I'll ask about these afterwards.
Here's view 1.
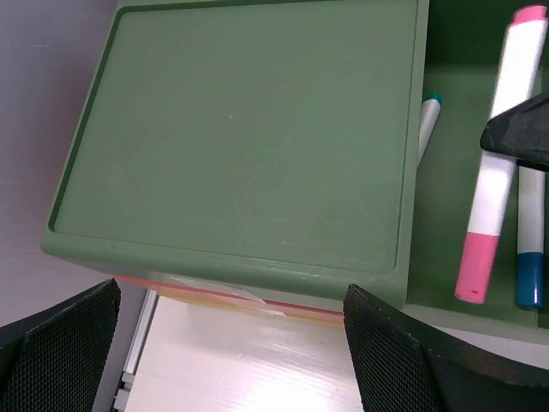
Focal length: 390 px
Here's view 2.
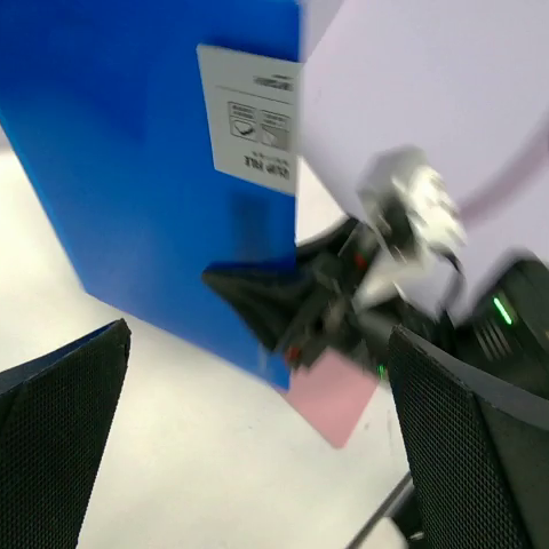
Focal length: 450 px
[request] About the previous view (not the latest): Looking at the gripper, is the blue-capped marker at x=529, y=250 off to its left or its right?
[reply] Right.
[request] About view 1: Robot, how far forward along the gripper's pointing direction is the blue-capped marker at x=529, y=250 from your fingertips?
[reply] Approximately 5.8 cm.
